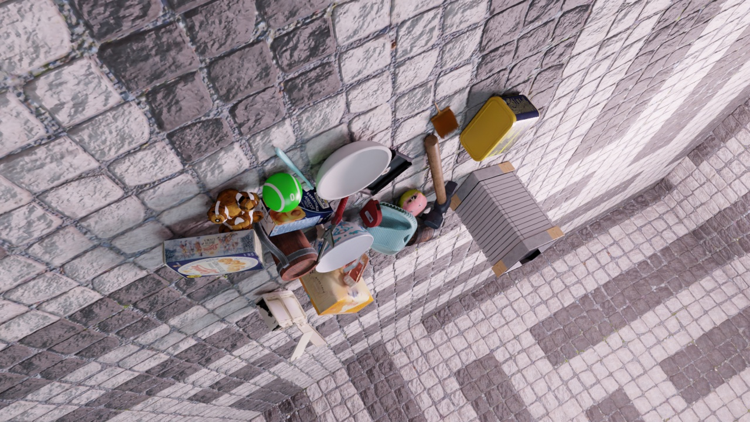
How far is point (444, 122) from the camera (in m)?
1.01
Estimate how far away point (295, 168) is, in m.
0.89
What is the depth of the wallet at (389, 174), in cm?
107.0
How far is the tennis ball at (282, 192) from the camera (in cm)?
88.9
